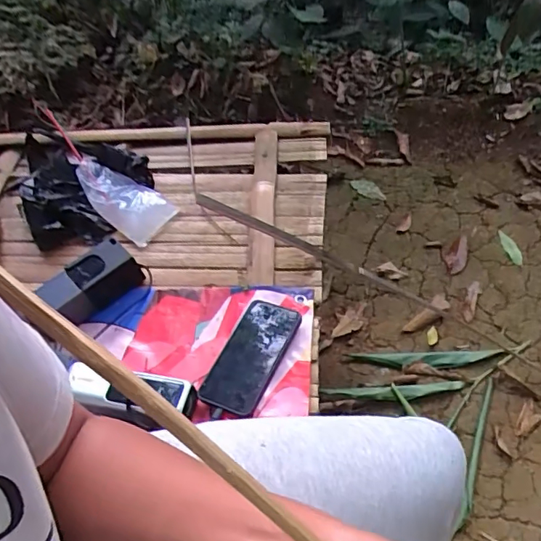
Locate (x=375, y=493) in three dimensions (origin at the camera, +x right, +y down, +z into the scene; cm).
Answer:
(9.5, 20.4, 45.8)

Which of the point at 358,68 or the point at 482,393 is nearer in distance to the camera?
the point at 482,393

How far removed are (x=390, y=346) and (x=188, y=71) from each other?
1255 millimetres

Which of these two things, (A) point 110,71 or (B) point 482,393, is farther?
(A) point 110,71

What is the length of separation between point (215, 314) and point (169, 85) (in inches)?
55.37

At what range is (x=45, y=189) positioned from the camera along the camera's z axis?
0.881 m

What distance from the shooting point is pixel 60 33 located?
2.052 m

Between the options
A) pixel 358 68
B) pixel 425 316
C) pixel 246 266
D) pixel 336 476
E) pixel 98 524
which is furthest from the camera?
pixel 358 68

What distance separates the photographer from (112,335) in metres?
0.747

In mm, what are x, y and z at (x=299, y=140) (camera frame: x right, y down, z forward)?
(55, -235, 971)

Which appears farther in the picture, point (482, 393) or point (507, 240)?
point (507, 240)

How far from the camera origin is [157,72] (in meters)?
2.026

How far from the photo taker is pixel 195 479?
1.272ft

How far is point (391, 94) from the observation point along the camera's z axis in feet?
5.938

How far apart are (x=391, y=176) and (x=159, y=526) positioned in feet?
4.439

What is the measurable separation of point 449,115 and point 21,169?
1.247 metres

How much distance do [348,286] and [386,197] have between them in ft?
1.156

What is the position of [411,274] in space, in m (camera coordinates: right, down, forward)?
(0.365, 0.011, 1.330)

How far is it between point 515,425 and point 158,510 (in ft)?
2.944

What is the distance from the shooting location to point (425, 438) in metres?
0.515

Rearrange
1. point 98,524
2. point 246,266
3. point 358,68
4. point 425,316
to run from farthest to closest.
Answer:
point 358,68
point 425,316
point 246,266
point 98,524

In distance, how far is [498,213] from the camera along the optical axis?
4.687 ft

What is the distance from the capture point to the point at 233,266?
794 mm
